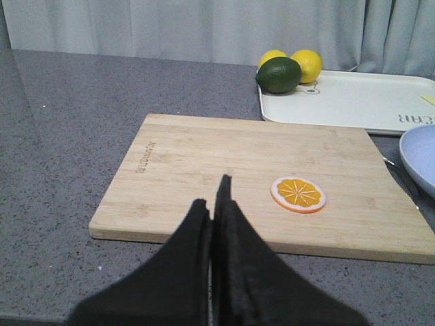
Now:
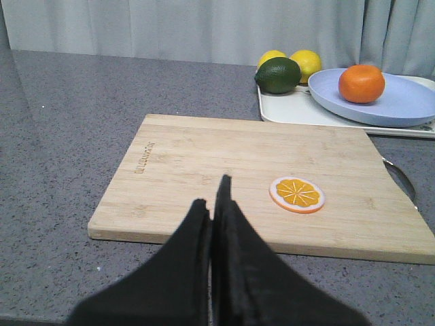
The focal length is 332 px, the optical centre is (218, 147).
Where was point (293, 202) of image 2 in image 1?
[294, 202]
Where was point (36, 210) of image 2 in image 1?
[37, 209]
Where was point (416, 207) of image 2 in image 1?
[417, 207]
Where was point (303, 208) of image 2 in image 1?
[304, 208]
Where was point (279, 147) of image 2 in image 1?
[280, 146]
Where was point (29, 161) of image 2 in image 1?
[30, 160]
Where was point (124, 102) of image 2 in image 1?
[125, 101]
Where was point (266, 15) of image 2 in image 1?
[266, 15]
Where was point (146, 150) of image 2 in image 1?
[147, 150]
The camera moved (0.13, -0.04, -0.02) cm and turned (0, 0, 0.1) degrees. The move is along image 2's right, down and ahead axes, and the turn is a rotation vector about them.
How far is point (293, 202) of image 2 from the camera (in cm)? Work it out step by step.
Match in image 1: (294, 202)
Lens distortion: small
Corrected for the turn = (294, 202) rotated by (0, 0, -0.1) degrees = (294, 202)
Disparity in x = 294 - 293 = 1 px, too small to triangulate
Depth ≈ 34.5 cm
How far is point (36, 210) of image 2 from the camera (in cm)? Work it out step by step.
Match in image 1: (37, 209)
Lens distortion: small
Corrected for the turn = (37, 209) rotated by (0, 0, -0.1) degrees = (37, 209)
Disparity in x = 37 - 36 = 1 px, too small to triangulate
Depth ≈ 34.6 cm
